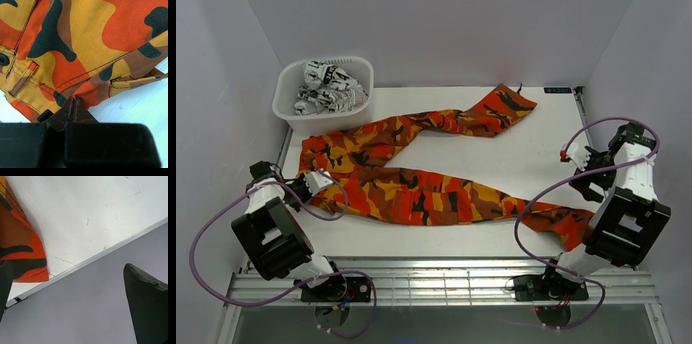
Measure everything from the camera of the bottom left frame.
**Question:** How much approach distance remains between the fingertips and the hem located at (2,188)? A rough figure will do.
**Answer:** approx. 0.08 metres

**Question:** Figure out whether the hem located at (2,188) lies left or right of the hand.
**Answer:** left

